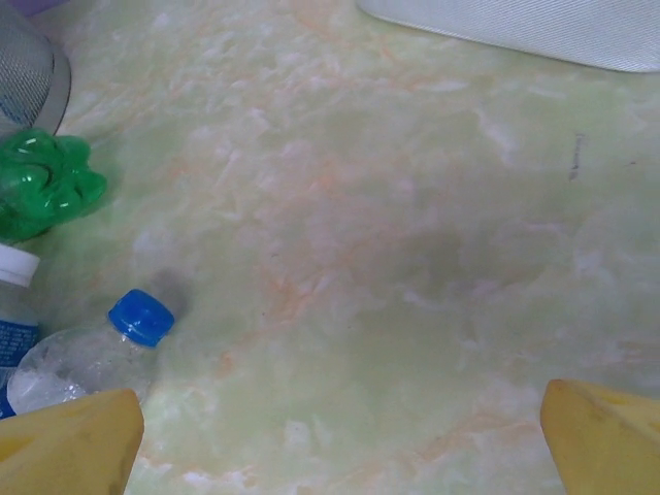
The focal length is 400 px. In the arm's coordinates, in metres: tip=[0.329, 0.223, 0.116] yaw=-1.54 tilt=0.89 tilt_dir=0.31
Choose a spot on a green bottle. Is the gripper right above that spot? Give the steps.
Green bottle: at (41, 186)
Where the gripper would land: (414, 411)
Offset right in the image ≈ -0.206 m
Offset up in the image ≈ 0.133 m
Image right, in the arm's axes = (cos(yaw), sin(yaw)) = (cos(-1.54), sin(-1.54)) = (0.031, -1.000)
Image up, in the arm's axes = (-sin(yaw), cos(yaw)) = (1.000, 0.031)
Move = offset right × image right + offset up × image up = -0.206 × (0.031, -1.000) + 0.133 × (1.000, 0.031) = (0.127, 0.210) m
Target = tip + move = (0.329, 0.223) + (0.127, 0.210) = (0.456, 0.433) m
Length of the move = √(0.127² + 0.210²) = 0.245 m
Lined up (within 0.02 m)? 0.245 ≥ 0.02, so no
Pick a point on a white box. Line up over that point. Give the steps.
White box: at (526, 25)
Where the gripper would land: (414, 411)
Offset right in the image ≈ 0.082 m
Offset up in the image ≈ 0.186 m
Image right, in the arm's axes = (cos(yaw), sin(yaw)) = (cos(-1.54), sin(-1.54)) = (0.031, -1.000)
Image up, in the arm's axes = (-sin(yaw), cos(yaw)) = (1.000, 0.031)
Move = offset right × image right + offset up × image up = 0.082 × (0.031, -1.000) + 0.186 × (1.000, 0.031) = (0.189, -0.076) m
Target = tip + move = (0.329, 0.223) + (0.189, -0.076) = (0.518, 0.147) m
Length of the move = √(0.189² + (-0.076)²) = 0.204 m
Lined up before moving (within 0.02 m)? 0.204 ≥ 0.02, so no
